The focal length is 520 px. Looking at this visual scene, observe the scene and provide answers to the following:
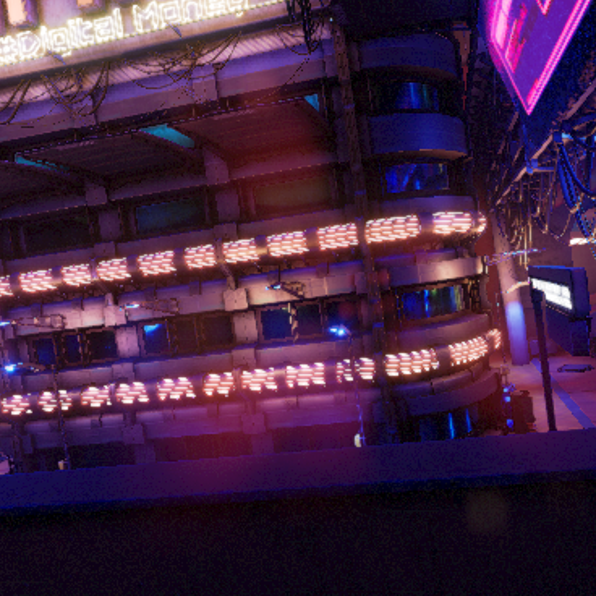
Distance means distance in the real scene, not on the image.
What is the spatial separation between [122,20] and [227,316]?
36.8ft

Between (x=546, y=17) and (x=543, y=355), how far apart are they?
8361 mm

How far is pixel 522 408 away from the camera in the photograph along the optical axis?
19.7m

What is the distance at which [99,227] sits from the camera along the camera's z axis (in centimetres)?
2196

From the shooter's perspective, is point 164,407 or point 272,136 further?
point 164,407

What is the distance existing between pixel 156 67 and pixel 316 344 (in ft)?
38.6

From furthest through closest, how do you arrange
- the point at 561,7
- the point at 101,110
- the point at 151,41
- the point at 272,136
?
the point at 101,110 → the point at 151,41 → the point at 272,136 → the point at 561,7

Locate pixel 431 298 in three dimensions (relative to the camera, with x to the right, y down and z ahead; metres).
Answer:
(5.08, 0.02, 18.88)

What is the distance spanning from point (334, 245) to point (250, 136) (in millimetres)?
4535

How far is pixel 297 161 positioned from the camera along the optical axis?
18.8m

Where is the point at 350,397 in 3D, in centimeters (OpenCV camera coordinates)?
(203, 362, 1886)

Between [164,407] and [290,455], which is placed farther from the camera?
[164,407]

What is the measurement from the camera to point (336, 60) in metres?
17.9

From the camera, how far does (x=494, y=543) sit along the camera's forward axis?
38.9 inches

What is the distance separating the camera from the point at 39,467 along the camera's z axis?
23451 mm

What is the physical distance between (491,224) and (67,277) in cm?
2758

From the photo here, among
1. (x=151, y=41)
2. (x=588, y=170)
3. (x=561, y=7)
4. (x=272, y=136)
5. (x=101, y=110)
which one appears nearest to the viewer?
(x=561, y=7)

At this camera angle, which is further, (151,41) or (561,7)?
(151,41)

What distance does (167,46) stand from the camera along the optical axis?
19.2 meters

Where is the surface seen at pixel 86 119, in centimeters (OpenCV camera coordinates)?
(-787, -685, 2100)

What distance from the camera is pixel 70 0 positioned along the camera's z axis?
19.8 m

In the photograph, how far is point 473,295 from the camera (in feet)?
66.0

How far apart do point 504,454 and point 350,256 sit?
1772 cm
